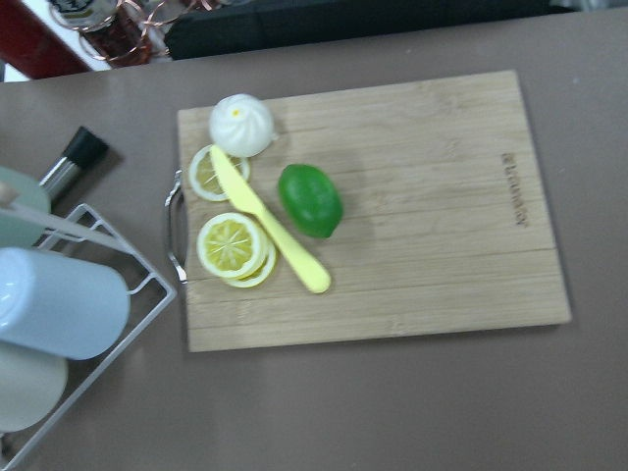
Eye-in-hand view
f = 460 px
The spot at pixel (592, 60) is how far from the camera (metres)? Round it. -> I'd say 0.44 metres.
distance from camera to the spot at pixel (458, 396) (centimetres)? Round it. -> Around 39 centimetres.
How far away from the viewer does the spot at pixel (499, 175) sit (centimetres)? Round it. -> The camera is 42 centimetres from the spot at pixel (499, 175).
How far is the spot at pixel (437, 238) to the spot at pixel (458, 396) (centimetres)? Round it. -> About 14 centimetres, straight-line.
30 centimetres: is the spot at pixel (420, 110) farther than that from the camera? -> Yes.
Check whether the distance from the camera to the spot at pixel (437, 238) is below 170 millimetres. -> No.
